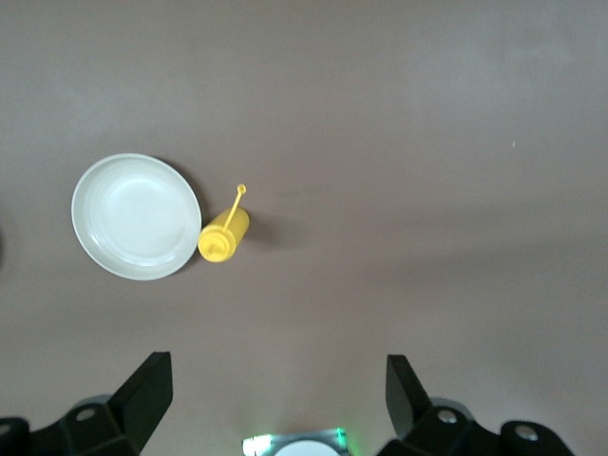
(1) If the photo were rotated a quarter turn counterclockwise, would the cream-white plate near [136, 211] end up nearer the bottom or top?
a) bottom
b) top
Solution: a
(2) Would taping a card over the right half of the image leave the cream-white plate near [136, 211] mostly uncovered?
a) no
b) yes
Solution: b
